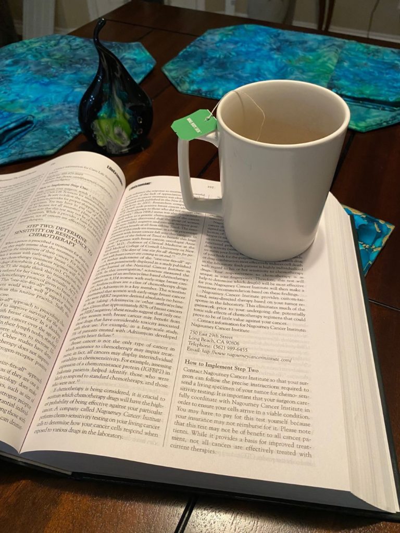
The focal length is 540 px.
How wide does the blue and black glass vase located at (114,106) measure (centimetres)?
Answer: 7.0 centimetres, roughly.
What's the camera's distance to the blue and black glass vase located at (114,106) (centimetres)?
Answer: Around 52.4 centimetres.
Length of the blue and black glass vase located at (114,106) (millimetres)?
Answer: Roughly 134 millimetres at its longest.
